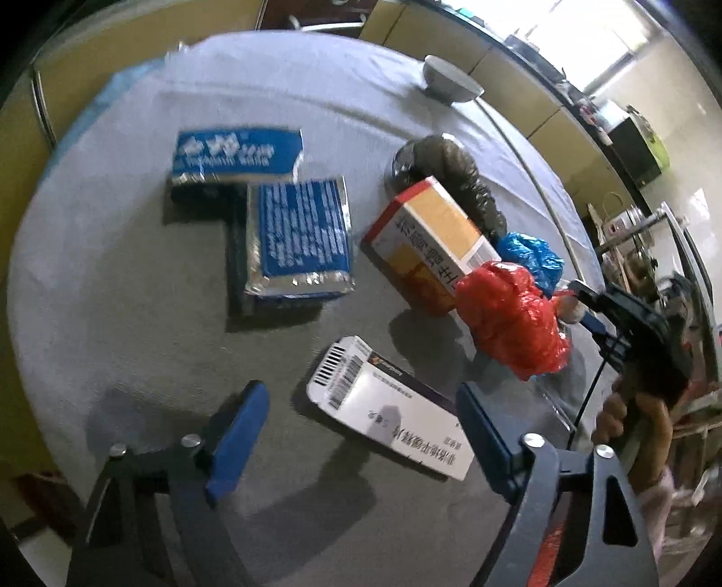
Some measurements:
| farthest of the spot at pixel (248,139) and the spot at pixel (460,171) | the spot at pixel (460,171) |
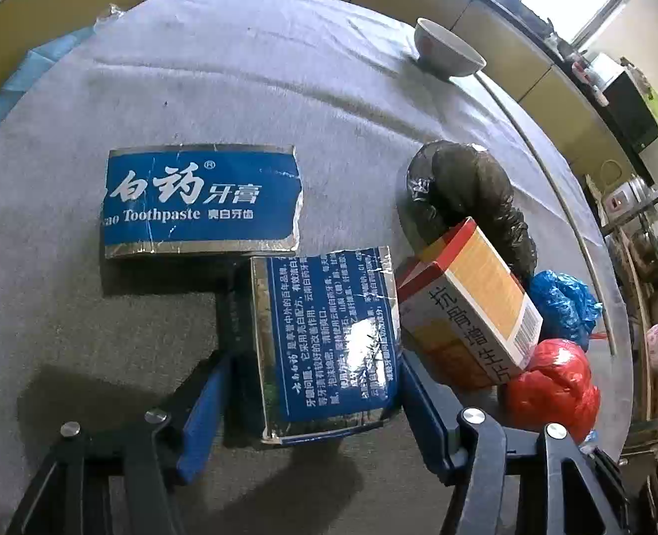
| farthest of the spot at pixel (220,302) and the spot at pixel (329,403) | the spot at pixel (220,302) |
